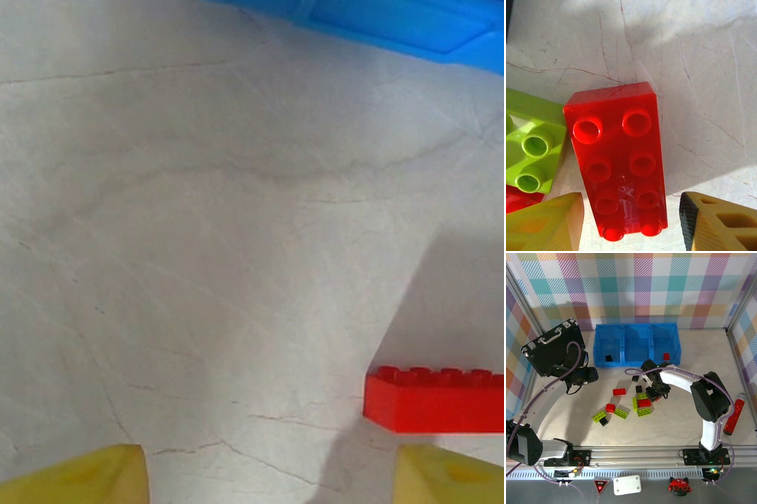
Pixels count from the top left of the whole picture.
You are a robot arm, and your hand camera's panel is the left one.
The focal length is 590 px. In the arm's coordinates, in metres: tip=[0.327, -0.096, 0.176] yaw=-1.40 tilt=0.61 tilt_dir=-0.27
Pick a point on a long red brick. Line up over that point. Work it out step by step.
Long red brick: pixel (448, 399)
Spot straight below the gripper: (161, 373)
Error right in the picture ≈ 0.114 m
Error up in the picture ≈ -0.011 m
Picture right, in the arm's axes = (cos(yaw), sin(yaw)) = (cos(-1.40), sin(-1.40)) = (0.170, -0.985)
Picture up, in the arm's axes = (-sin(yaw), cos(yaw)) = (0.985, 0.170)
Move = error right × picture right + error up × picture up = 0.114 × (0.170, -0.985) + (-0.011) × (0.985, 0.170) = (0.009, -0.114) m
New position = tip + move = (0.327, -0.096) + (0.009, -0.114) = (0.336, -0.210) m
Distance to move = √(0.009² + (-0.114)²) = 0.114 m
Lined up already (within 0.02 m)? 0.114 ≥ 0.02, so no
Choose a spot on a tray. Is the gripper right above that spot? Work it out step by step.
Tray: pixel (467, 2)
Spot straight below the gripper: (161, 373)
Error right in the picture ≈ 0.110 m
Error up in the picture ≈ 0.144 m
Picture right, in the arm's axes = (cos(yaw), sin(yaw)) = (cos(-1.40), sin(-1.40)) = (0.170, -0.985)
Picture up, in the arm's axes = (-sin(yaw), cos(yaw)) = (0.985, 0.170)
Move = error right × picture right + error up × picture up = 0.110 × (0.170, -0.985) + 0.144 × (0.985, 0.170) = (0.161, -0.084) m
New position = tip + move = (0.327, -0.096) + (0.161, -0.084) = (0.488, -0.180) m
Distance to move = √(0.161² + (-0.084)²) = 0.182 m
Lined up (within 0.02 m)? 0.182 ≥ 0.02, so no
